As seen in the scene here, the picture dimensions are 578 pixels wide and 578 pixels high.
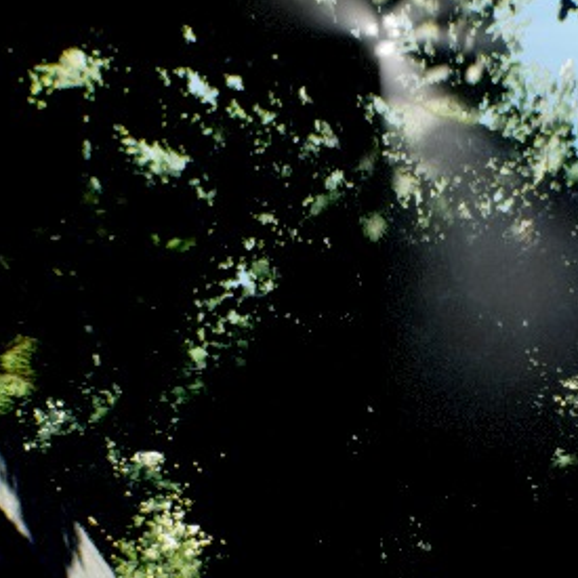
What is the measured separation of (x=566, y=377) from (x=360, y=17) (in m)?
16.0

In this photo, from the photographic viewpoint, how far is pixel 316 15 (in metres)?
4.71

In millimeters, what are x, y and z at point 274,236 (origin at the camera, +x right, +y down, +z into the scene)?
(-356, -1396, 20545)

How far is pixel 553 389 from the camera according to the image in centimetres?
1991

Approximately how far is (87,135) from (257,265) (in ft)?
70.7

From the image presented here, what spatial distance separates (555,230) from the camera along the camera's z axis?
69.6ft

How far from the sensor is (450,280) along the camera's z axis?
67.1ft

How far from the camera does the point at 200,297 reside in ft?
81.5

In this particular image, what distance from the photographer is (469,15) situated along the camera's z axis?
8.19 meters

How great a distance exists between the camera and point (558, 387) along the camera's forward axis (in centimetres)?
1987

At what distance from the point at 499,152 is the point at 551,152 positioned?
70.5 ft

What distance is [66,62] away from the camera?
1591 centimetres

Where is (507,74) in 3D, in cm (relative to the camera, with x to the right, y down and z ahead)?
(691, -654, 2210)

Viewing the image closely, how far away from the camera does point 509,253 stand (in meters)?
19.4

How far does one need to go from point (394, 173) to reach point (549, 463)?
767 inches

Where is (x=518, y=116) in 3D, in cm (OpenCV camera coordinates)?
(714, -521, 2158)

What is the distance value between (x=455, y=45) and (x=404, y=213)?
5.71m
